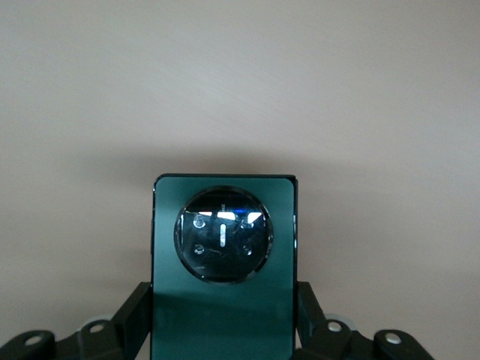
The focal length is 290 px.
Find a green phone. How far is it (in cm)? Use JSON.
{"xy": [223, 229], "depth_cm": 13.4}
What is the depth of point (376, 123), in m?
0.214
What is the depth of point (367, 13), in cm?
19.9
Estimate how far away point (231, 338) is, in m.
0.135
